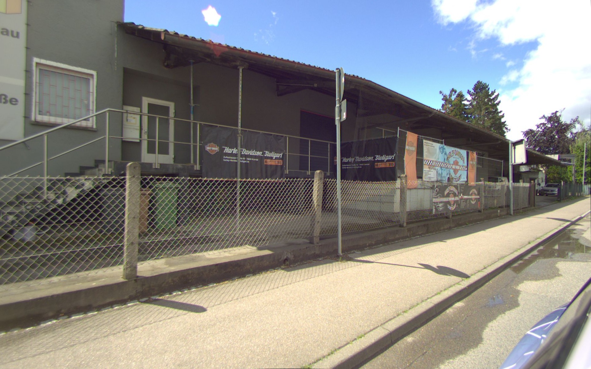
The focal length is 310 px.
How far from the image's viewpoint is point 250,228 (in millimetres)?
7403

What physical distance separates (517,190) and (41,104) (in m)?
18.5

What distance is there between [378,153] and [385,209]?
1736mm

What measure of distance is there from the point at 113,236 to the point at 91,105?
3.63 meters

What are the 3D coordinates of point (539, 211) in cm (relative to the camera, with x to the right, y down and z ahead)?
(1278, 149, 1577)

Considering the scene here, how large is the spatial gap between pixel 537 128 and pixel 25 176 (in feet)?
277

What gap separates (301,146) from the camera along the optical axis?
12.8 metres

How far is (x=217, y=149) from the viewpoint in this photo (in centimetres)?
804

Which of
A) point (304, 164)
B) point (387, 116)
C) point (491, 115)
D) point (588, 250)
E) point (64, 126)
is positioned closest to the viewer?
point (64, 126)

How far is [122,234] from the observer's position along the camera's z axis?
20.5 feet

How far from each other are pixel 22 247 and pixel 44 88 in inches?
157

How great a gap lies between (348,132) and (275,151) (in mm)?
6171

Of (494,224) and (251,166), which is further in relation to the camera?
(494,224)

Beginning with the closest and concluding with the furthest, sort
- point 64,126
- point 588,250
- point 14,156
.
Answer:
1. point 64,126
2. point 14,156
3. point 588,250

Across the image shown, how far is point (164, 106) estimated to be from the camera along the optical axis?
10.8m

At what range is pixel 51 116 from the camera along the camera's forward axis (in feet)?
23.5

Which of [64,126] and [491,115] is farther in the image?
[491,115]

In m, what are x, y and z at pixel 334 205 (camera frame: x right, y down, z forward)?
(1.57, 0.87, 11.24)

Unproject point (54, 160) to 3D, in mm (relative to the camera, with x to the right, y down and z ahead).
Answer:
(-5506, -458, 7100)

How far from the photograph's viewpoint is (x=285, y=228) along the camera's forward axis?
741 centimetres

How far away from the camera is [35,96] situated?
692cm

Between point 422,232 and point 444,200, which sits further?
point 444,200

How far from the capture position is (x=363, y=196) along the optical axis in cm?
1028
